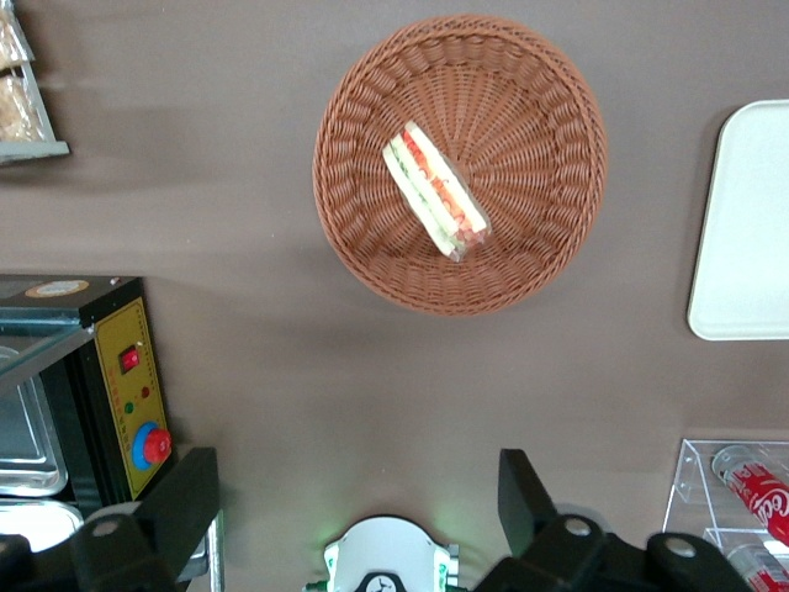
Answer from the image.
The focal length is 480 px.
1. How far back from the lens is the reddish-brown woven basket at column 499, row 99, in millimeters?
491 millimeters.
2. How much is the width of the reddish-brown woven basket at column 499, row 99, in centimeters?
29 centimeters.
